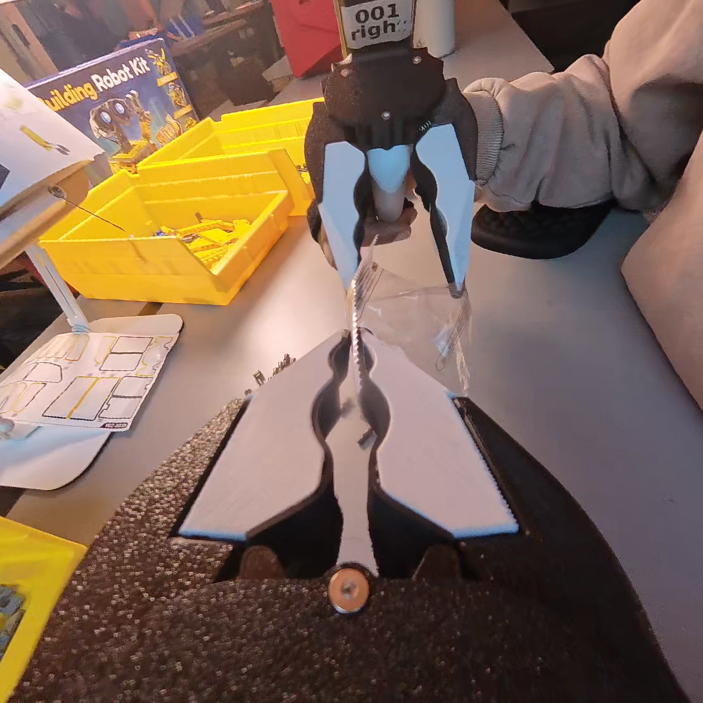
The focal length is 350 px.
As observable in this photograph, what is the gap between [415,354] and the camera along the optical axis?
17.4 cm

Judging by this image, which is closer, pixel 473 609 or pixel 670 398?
pixel 473 609

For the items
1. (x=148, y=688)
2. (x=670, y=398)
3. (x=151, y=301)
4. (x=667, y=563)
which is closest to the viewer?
(x=148, y=688)

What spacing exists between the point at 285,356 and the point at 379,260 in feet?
0.576

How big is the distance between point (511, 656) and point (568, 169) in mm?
400

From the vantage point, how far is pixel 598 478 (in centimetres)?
21.6

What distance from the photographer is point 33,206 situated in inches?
12.26

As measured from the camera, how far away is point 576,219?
372 millimetres

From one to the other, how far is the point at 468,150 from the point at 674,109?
230 millimetres

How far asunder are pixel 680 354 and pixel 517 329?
112mm

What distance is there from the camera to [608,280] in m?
0.330

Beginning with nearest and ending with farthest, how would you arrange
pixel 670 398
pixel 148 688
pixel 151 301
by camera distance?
pixel 148 688
pixel 670 398
pixel 151 301

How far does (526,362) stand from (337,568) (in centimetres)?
21.5

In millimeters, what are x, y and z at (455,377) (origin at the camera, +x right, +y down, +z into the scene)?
(87, 22, 286)

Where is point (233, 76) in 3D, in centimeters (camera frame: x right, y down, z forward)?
(-29.0, -67.9, 91.5)

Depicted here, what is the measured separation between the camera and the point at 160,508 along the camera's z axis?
67 mm

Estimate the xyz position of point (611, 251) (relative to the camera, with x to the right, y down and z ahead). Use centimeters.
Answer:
(26.6, -10.1, 35.6)

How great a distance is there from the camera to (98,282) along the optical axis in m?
0.486

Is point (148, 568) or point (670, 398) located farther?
point (670, 398)

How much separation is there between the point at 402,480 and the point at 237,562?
3.5cm

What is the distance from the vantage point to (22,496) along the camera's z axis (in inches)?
12.29

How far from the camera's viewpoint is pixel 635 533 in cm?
19.2
